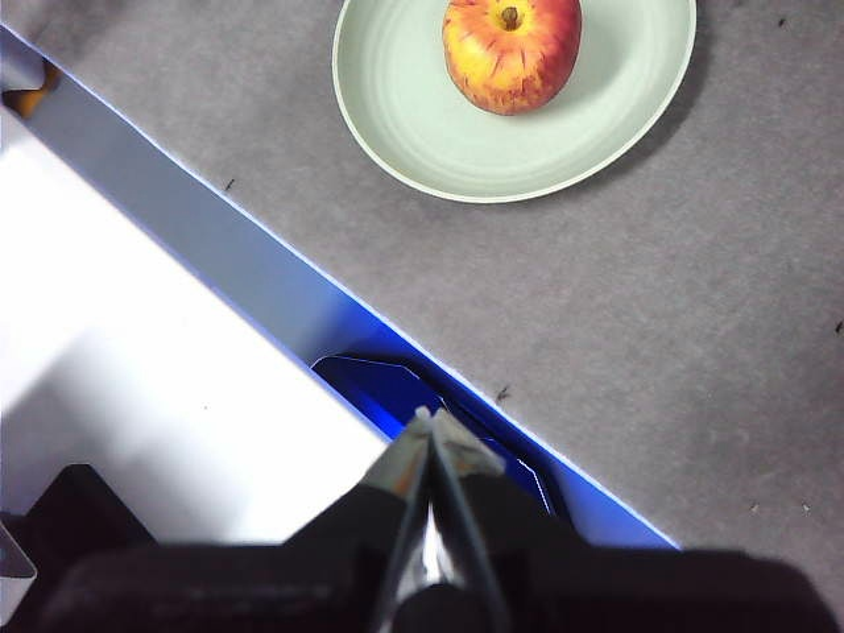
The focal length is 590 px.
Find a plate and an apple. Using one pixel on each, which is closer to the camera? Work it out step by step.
Plate: pixel (435, 125), depth ≈ 35.4 cm
Apple: pixel (512, 52), depth ≈ 28.5 cm
Comparison: 28.5 < 35.4
Answer: apple
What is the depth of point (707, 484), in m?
0.284
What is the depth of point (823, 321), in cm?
28.5
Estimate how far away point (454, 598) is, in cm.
7.4
